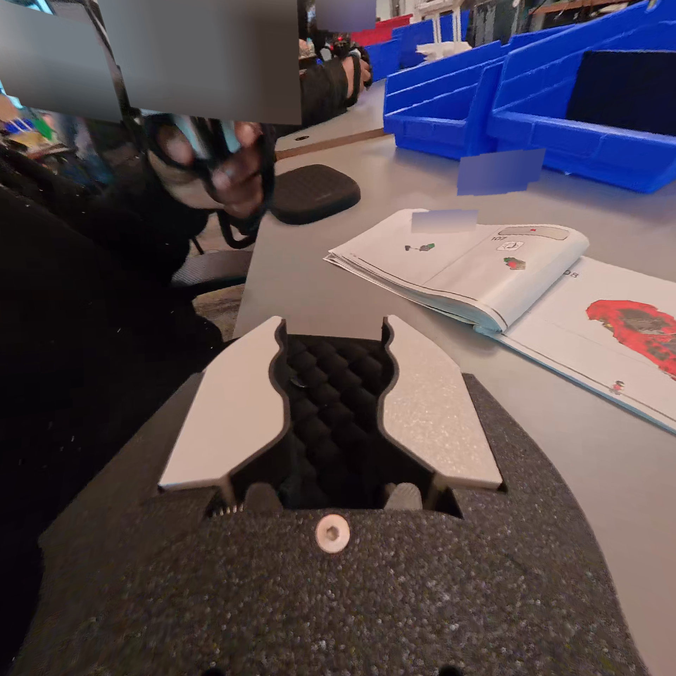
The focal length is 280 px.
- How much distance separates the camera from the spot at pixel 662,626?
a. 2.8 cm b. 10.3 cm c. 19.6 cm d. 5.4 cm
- b. 10.3 cm
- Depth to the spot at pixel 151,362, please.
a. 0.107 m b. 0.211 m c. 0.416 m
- b. 0.211 m
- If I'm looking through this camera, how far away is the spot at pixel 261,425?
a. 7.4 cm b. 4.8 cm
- a. 7.4 cm
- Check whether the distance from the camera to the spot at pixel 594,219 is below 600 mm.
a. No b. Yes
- b. Yes
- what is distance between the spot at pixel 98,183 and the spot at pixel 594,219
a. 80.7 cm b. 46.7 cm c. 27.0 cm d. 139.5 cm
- d. 139.5 cm
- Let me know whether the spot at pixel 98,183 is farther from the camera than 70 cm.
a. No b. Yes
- b. Yes
